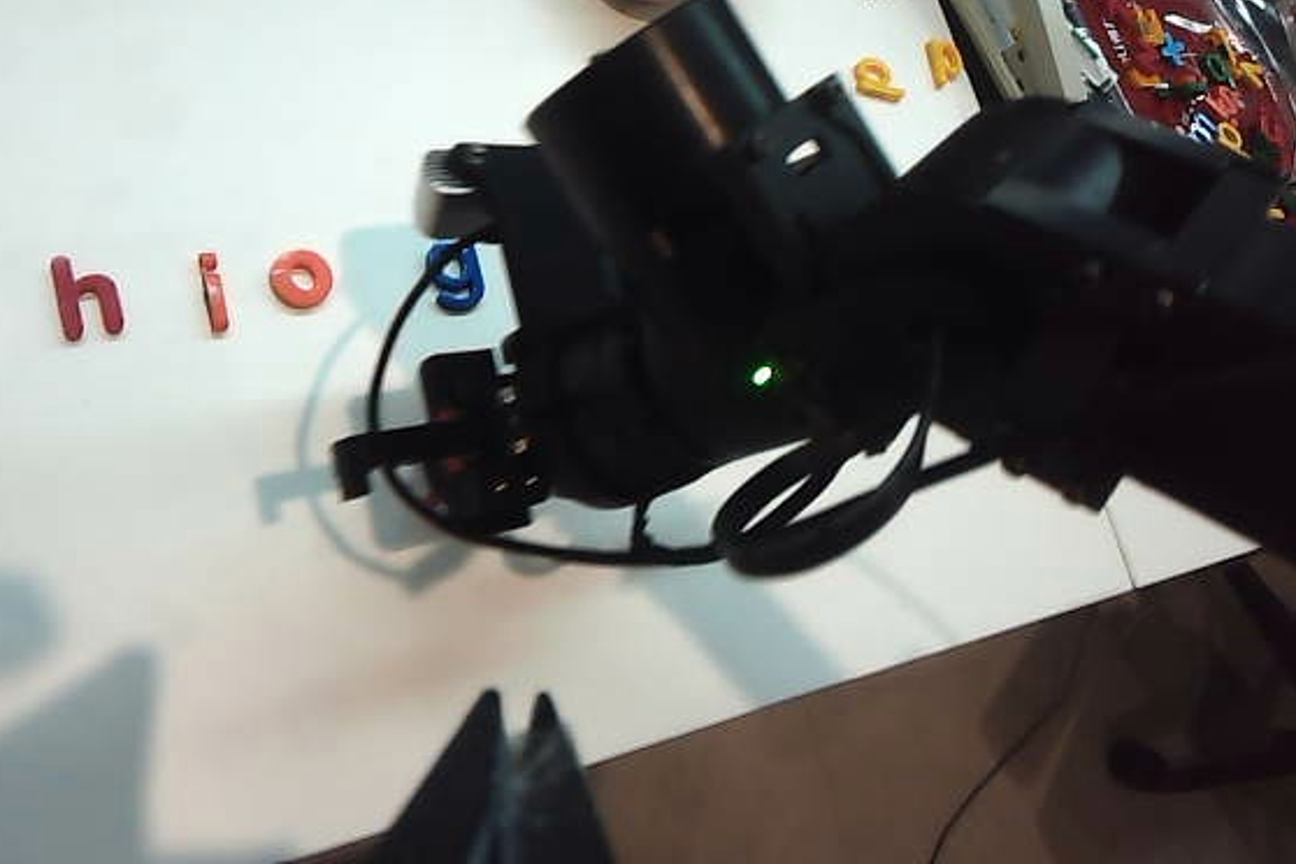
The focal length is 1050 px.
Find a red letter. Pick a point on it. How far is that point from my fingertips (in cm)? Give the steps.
Where the fingertips would meet: pixel (513, 732), depth ~ 9.5 cm
Red letter: pixel (296, 261), depth ~ 43.3 cm
Ahead = object depth - fingertip depth = 43.3 - 9.5 = 33.8 cm
Right of the fingertips ~ -12.2 cm
Down from the fingertips ~ -5.8 cm
Distance = sqrt(ahead**2 + right**2 + down**2) = sqrt(33.8**2 + (-12.2)**2 + (-5.8)**2) = 36.4 cm
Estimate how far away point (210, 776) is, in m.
0.36
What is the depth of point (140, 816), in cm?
34.9
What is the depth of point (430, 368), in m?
0.34
